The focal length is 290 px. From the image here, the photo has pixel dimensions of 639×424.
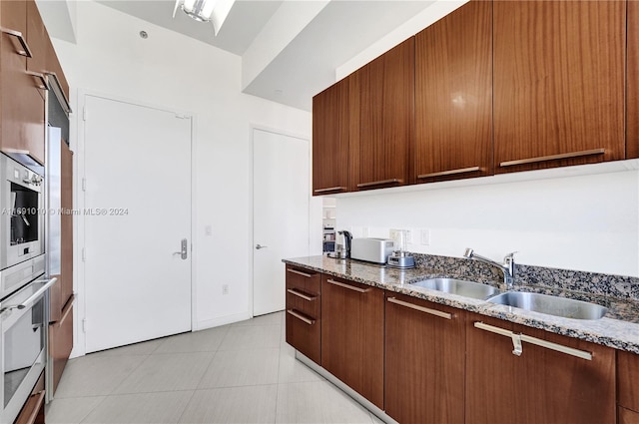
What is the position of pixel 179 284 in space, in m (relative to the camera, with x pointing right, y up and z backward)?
(-1.45, -0.76, -2.96)

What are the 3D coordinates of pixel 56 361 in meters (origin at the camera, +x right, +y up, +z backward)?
(-1.64, -0.94, -1.78)

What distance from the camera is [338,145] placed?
2.40 m

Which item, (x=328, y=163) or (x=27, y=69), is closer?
(x=27, y=69)

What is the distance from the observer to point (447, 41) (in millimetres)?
1601

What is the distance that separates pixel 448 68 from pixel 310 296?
1.75m

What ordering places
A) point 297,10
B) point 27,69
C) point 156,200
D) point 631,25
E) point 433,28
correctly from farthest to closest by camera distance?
point 156,200 > point 297,10 > point 433,28 > point 27,69 > point 631,25

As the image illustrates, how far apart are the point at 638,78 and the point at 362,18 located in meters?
1.62

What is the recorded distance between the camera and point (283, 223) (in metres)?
3.73

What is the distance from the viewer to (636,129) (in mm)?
1022

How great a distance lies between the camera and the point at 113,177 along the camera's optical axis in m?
2.62

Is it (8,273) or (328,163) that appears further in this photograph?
(328,163)

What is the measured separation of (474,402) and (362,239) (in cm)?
126

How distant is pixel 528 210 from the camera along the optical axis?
61.7 inches

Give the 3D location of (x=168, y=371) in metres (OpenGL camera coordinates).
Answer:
(-1.20, -1.26, -2.26)

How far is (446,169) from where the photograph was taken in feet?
5.31

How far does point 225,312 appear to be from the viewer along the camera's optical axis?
3.26 meters

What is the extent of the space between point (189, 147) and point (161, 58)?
906 mm

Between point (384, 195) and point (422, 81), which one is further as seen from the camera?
point (384, 195)

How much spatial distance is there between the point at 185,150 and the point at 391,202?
7.18 ft

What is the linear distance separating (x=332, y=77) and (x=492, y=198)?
6.62 ft

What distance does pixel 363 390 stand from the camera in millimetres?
1721

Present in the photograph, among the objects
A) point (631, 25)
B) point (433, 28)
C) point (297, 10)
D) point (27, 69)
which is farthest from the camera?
point (297, 10)
